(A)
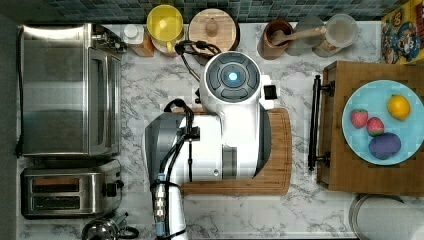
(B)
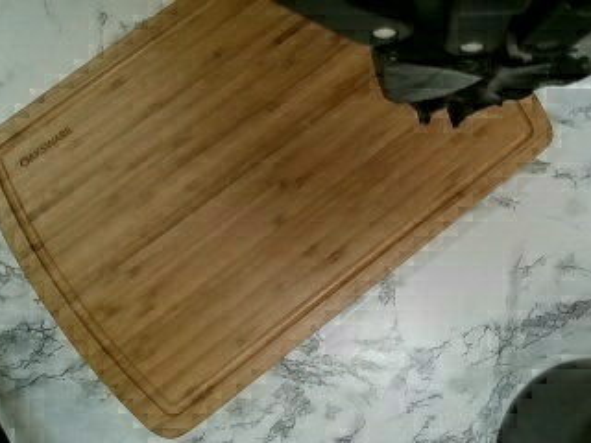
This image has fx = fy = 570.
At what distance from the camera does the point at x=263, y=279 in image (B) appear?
457 millimetres

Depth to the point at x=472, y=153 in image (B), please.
457 millimetres

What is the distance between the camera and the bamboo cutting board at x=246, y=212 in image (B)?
464 millimetres

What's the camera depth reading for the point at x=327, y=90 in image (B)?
475 millimetres

